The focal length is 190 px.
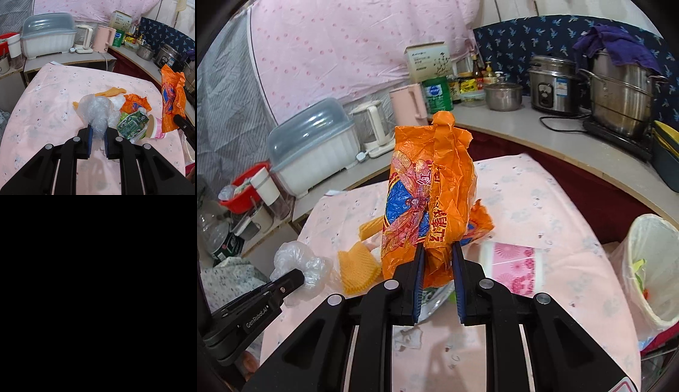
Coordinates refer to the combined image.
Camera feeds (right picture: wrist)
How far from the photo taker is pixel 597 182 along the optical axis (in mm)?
346

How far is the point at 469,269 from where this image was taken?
9.2 centimetres

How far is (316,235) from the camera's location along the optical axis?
399 mm

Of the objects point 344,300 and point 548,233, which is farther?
point 548,233

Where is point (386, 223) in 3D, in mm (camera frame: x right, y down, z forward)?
(-42, 17, 144)

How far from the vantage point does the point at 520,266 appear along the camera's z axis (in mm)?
205

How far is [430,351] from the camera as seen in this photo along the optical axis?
0.583 feet

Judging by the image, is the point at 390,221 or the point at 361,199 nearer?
the point at 390,221

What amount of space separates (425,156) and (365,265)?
0.631ft

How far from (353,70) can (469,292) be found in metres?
0.981

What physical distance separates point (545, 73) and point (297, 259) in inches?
34.86

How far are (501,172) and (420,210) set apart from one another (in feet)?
1.078

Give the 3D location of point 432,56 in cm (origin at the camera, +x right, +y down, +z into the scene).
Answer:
(-3.0, -68.1, 67.5)

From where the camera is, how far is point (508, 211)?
33.0 centimetres

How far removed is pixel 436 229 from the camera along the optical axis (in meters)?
0.116

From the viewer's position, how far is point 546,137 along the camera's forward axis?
18.33 inches

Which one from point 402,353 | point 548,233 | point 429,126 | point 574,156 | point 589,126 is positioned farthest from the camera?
point 589,126
